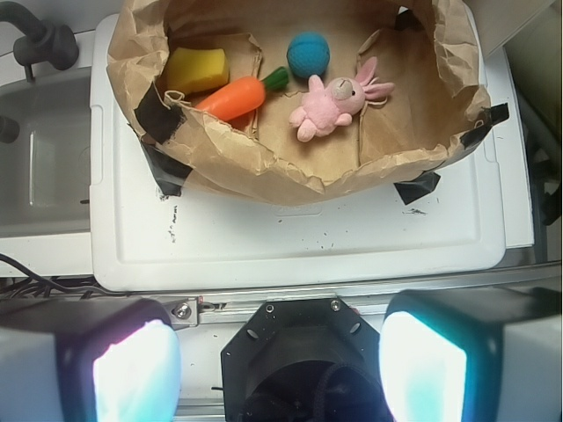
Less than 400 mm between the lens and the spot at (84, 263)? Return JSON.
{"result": true}
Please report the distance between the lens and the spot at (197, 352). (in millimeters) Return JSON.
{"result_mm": 286}
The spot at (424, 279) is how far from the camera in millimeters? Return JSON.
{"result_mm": 276}
